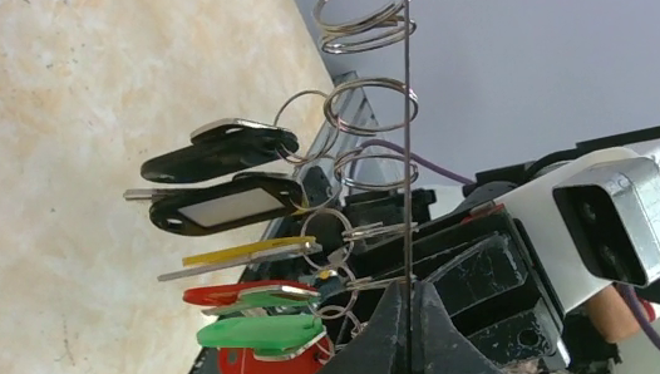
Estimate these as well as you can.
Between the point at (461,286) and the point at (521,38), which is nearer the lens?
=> The point at (461,286)
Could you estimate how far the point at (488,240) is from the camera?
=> 20.6cm
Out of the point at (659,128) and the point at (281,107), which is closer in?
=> The point at (659,128)
